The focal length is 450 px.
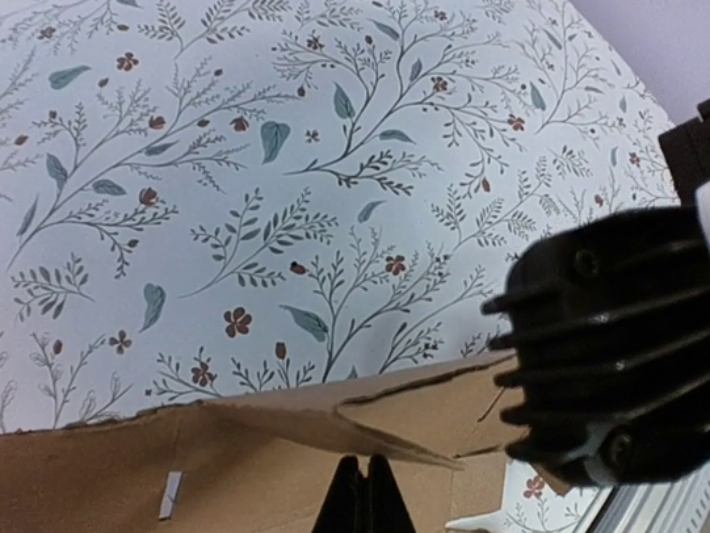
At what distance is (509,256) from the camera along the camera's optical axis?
31.3cm

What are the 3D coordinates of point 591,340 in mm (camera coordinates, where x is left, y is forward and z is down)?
(-27, 46, 9)

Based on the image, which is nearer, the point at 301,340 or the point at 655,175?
the point at 301,340

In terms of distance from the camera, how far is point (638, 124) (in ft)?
1.39

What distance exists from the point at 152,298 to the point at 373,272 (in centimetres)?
13.4

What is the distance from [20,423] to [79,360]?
0.05 metres

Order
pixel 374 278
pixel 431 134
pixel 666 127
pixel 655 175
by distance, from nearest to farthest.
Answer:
1. pixel 374 278
2. pixel 431 134
3. pixel 655 175
4. pixel 666 127

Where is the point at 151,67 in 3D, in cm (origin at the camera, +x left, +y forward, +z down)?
(14.4, 27.2, -13.8)

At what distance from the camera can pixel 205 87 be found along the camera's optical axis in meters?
0.28

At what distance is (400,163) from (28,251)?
252mm

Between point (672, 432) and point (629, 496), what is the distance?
0.36 metres

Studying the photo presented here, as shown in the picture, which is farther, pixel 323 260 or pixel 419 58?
pixel 419 58

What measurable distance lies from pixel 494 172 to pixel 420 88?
0.291 ft

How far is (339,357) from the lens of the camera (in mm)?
258

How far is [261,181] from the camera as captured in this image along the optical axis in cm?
27.4

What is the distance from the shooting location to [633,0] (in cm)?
43.2

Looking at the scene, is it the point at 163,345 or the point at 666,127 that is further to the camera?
the point at 666,127

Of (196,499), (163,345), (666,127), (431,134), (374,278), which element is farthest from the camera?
(666,127)

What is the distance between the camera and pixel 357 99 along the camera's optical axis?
1.024 ft

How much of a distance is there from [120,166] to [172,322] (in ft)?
0.34

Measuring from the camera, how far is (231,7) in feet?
1.00

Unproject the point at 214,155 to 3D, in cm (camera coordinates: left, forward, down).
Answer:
(9.0, 26.9, -7.0)

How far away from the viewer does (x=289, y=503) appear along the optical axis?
22.2 cm
